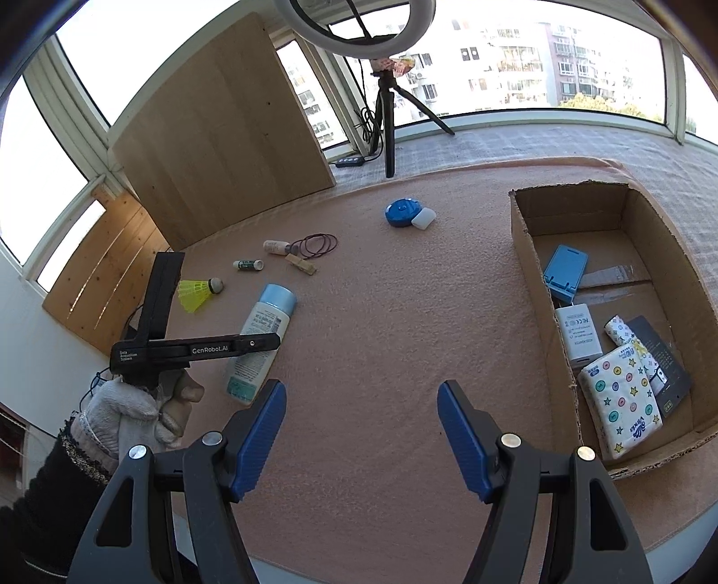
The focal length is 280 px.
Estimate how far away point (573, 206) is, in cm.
21.4
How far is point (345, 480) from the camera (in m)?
0.203
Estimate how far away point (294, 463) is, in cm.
22.6
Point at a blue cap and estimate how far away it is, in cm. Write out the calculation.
Pixel: (275, 294)
Edge pixels: (263, 290), (295, 305)
Size in the image = √((295 - 263)² + (305 - 290)²) = 35 px
Real size ≈ 4.3 cm
Depth = focal length × real size / size in the image = 280 × 4.3 / 35 = 34.4 cm
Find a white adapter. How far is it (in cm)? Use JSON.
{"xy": [577, 327], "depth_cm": 16.9}
